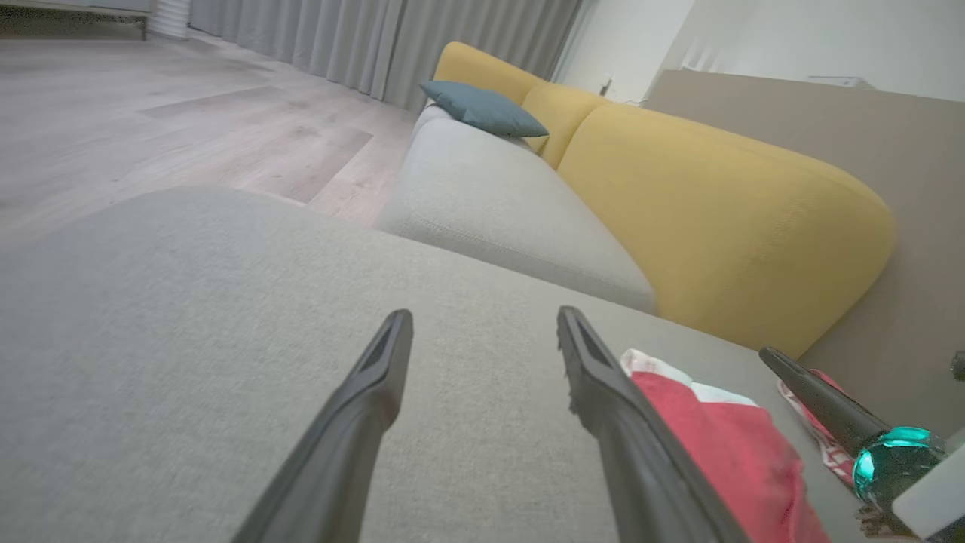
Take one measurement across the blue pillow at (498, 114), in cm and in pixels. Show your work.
Physical size ≈ 64.2 cm
Edges: (422, 85), (547, 133)
Size in pixels = sqrt((547 - 422)^2 + (133 - 85)^2) = 134 px
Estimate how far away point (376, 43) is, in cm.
315.1
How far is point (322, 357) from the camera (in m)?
0.24
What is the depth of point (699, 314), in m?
0.72
